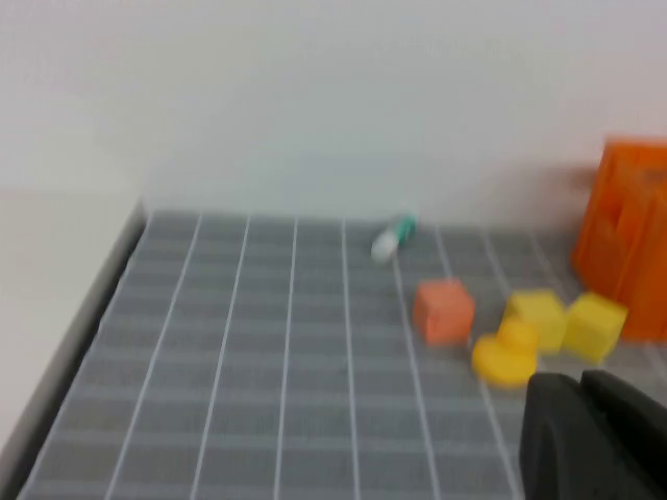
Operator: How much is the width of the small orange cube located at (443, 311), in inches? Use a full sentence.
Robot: The small orange cube located at (443, 311) is approximately 2.0 inches in width.
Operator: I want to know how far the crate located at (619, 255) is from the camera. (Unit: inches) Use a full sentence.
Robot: The distance from the camera to the crate located at (619, 255) is 20.5 inches.
